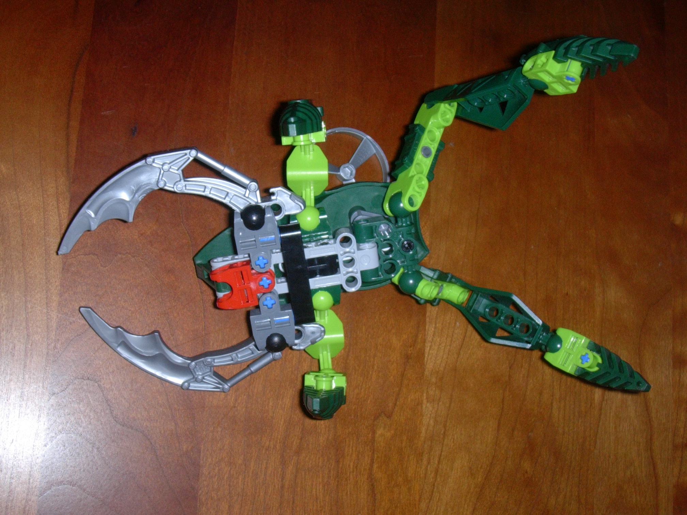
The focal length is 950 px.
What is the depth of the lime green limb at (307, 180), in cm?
39.1
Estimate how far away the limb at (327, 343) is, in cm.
40.2
